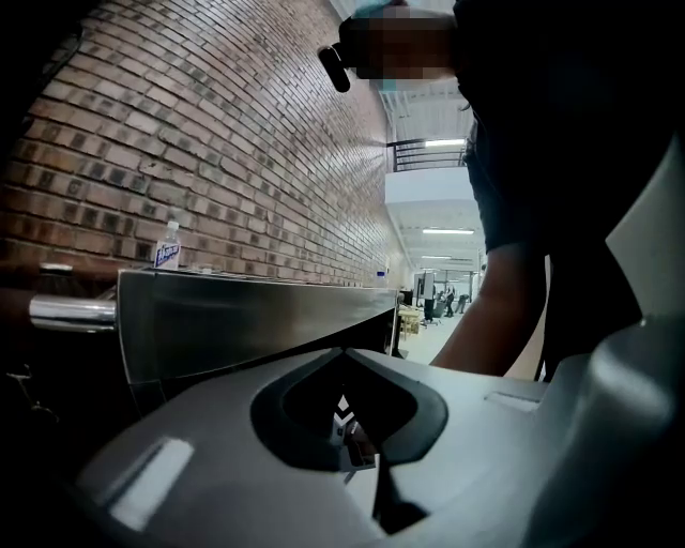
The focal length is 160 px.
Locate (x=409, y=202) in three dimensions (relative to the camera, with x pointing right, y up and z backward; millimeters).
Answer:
(1108, 1163, -2457)

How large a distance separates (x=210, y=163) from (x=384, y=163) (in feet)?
9.861

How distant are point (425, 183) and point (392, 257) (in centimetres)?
158.8

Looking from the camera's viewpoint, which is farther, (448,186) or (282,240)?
(448,186)

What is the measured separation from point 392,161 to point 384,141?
0.450 m

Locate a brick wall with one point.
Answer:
(213, 140)

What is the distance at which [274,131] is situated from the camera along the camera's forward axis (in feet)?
2.013

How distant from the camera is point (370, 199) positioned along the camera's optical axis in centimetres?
195.1

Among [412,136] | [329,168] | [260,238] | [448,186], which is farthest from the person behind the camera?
[412,136]

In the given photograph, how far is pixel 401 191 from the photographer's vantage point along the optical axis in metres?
2.470

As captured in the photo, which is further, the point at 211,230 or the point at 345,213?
the point at 345,213

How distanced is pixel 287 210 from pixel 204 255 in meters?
0.453

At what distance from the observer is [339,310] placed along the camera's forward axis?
0.872ft

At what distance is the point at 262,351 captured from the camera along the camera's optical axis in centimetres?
14.4

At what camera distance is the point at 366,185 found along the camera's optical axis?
179.4cm

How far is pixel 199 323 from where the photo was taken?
0.312 ft

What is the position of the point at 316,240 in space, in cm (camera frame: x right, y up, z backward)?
(-16.9, 20.6, -101.0)

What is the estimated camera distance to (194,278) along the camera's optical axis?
3.65 inches
